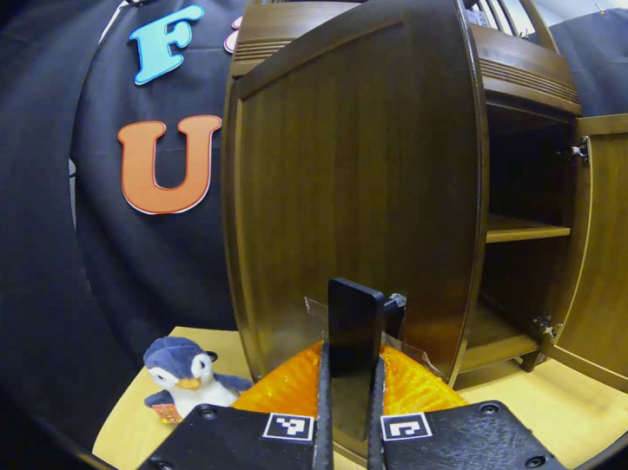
Looking through the camera, the black handle located at (356, 312) is about 0.113 m away.
The depth of pixel (330, 171) is 0.171 m.
The penguin toy located at (182, 373) is at a depth of 0.294 m.
